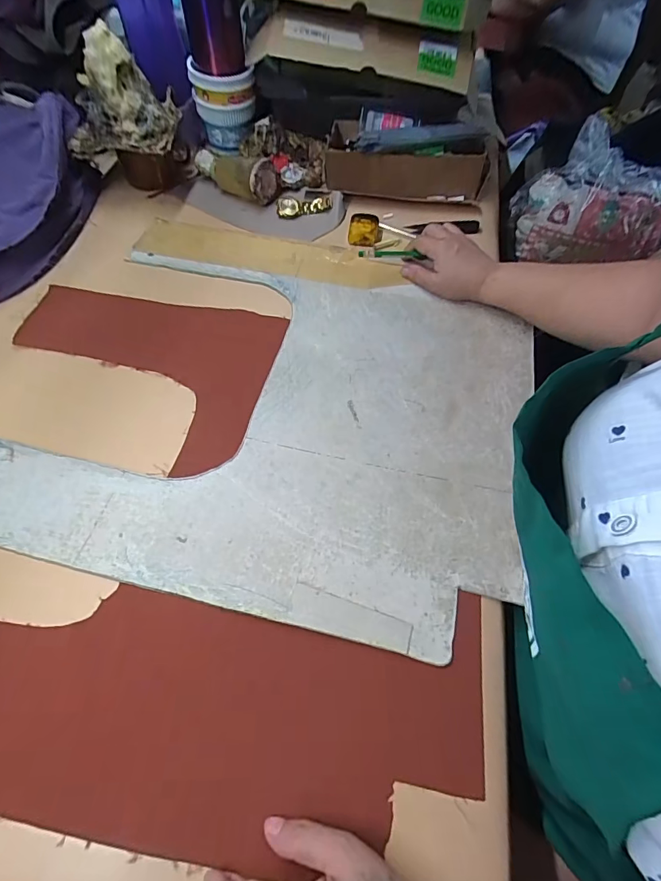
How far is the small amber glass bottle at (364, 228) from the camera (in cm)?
57.4
